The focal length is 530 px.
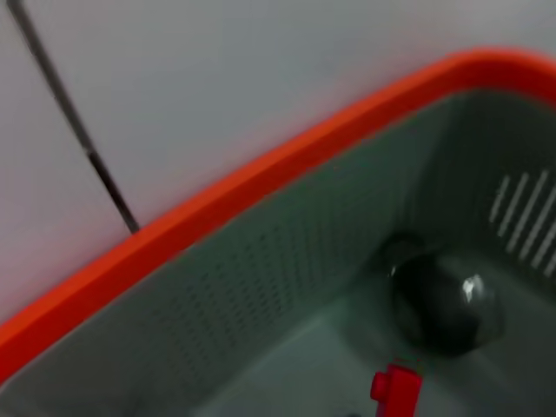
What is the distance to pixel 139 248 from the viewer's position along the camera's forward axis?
0.249 m

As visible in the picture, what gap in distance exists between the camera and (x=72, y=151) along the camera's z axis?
0.212 meters

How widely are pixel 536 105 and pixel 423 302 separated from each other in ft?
0.461

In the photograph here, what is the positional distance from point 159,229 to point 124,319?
52 mm

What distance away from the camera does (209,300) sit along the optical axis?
0.308 m

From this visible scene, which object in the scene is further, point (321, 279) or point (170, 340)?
point (321, 279)

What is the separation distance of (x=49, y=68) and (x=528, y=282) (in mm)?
363

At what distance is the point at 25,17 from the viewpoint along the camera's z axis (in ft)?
0.560

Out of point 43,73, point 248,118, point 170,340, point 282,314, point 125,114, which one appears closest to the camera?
point 43,73

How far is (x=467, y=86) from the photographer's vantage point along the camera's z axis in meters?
0.318

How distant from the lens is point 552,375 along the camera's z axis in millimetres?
376

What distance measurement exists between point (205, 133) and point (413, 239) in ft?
0.778

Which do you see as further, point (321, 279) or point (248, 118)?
point (321, 279)

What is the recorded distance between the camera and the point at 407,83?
30.2 cm

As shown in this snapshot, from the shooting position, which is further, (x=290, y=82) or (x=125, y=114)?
(x=290, y=82)

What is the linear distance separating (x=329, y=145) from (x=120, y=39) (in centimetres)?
13.0

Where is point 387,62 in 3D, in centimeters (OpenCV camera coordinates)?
(6.4, -8.4, 29.7)

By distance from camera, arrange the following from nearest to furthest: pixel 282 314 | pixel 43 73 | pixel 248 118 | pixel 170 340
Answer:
pixel 43 73 → pixel 248 118 → pixel 170 340 → pixel 282 314

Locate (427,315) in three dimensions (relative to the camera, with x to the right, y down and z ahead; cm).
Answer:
(10.4, 6.9, 35.5)

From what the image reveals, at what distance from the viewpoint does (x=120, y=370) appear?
0.294 m

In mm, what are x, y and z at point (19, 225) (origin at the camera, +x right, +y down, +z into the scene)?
(-103, 6, 219)

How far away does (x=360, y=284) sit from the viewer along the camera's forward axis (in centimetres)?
43.9

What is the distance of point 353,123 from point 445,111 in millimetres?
73
